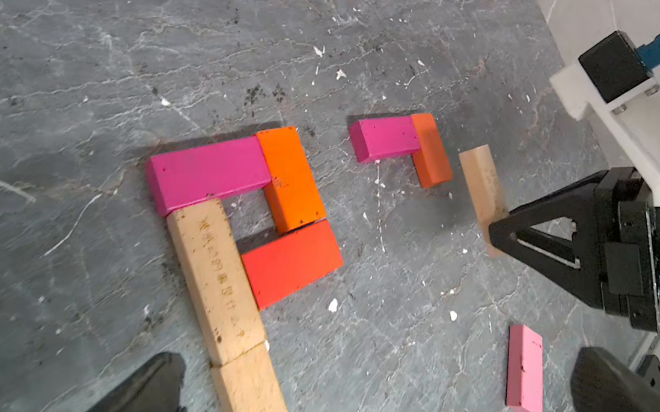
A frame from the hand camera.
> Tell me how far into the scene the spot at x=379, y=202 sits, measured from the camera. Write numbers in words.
thirty centimetres
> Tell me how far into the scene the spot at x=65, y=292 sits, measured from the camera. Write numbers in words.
nineteen centimetres
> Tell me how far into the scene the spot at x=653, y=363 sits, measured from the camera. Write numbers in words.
forty-six centimetres
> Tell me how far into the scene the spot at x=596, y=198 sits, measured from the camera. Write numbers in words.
twenty-one centimetres
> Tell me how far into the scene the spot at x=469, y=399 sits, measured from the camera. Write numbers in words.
thirty centimetres
